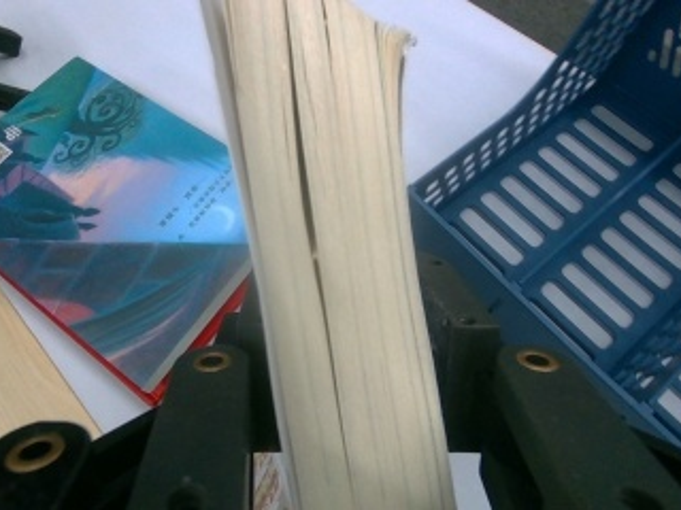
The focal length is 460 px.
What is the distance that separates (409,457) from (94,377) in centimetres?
31.1

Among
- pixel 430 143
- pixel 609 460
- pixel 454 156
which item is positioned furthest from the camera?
pixel 430 143

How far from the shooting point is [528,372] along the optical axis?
2.80 inches

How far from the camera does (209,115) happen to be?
1.343ft

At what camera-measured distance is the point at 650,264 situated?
0.365m

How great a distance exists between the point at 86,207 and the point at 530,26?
1.415 metres

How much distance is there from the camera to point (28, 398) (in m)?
0.321

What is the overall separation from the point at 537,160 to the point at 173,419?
1.318 ft

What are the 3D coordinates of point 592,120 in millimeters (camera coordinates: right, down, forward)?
(219, -118, 421)

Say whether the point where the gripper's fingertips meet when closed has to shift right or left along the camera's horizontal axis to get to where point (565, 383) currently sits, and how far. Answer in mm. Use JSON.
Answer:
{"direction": "right", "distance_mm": 32}

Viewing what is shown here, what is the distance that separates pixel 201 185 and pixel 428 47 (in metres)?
0.271

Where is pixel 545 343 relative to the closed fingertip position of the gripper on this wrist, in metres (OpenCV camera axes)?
(0.112, 0.042, 0.149)

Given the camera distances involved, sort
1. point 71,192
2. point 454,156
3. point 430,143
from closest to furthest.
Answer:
point 454,156, point 71,192, point 430,143

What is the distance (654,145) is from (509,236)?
162 millimetres

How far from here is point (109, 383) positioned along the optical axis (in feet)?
1.027

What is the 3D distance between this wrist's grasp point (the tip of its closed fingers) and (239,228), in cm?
21.4

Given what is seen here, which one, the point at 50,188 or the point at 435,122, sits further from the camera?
the point at 435,122

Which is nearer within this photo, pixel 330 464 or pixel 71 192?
pixel 330 464

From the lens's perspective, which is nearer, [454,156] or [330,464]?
[330,464]

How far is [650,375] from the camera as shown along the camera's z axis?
0.269 m

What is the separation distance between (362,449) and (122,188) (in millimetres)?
311

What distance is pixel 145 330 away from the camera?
0.284 metres

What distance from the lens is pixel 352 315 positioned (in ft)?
0.231

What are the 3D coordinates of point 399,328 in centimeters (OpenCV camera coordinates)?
(0.9, 1.1, 7.2)

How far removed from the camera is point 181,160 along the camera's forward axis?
334mm

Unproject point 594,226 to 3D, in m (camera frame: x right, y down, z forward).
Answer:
(0.198, -0.022, 0.377)

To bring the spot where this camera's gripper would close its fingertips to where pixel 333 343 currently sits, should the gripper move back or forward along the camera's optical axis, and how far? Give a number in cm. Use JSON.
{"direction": "back", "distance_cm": 4.3}
